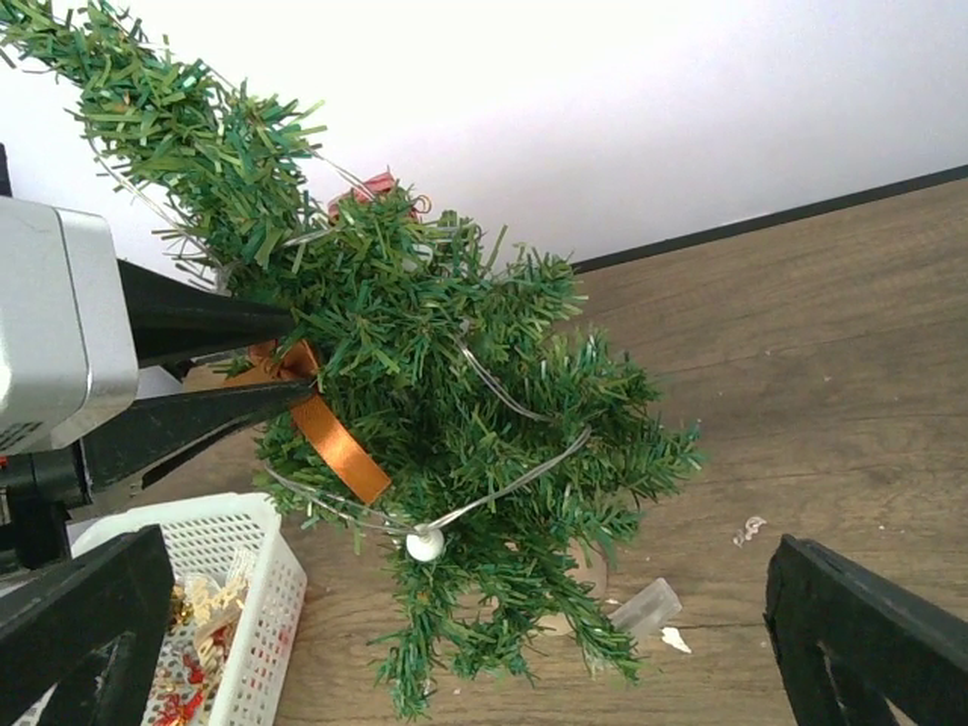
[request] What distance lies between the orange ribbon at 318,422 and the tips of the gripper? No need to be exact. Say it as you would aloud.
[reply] fourteen centimetres
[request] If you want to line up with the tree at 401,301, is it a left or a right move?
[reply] left
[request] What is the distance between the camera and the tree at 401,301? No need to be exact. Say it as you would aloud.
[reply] twenty-three centimetres
